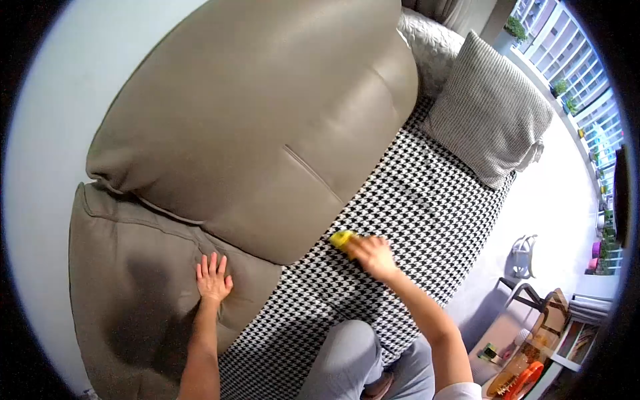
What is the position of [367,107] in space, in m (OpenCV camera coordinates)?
(0.121, -0.210, 0.438)

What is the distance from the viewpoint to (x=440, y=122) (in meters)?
0.520

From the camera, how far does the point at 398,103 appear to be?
493 millimetres

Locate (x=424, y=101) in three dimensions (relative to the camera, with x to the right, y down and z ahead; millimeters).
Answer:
(399, -352, 617)

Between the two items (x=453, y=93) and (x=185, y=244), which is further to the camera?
(x=453, y=93)

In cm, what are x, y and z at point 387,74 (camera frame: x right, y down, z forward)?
(18.7, -32.1, 44.3)

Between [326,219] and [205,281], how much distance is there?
0.378 metres

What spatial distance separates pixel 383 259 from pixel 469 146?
16.97 inches

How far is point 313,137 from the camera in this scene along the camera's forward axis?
41.3cm

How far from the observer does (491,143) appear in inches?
16.42

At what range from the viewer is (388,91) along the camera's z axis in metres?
0.458

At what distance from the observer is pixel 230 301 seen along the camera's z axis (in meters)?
0.507

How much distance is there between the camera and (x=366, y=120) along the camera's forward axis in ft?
1.480

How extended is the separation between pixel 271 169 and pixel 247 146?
0.069m

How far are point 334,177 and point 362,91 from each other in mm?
215

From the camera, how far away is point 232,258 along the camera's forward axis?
0.490 metres

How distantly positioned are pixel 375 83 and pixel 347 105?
109 millimetres

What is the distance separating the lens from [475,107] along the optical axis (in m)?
0.406

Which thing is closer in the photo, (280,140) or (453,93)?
(280,140)

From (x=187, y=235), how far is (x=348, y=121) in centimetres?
44.2
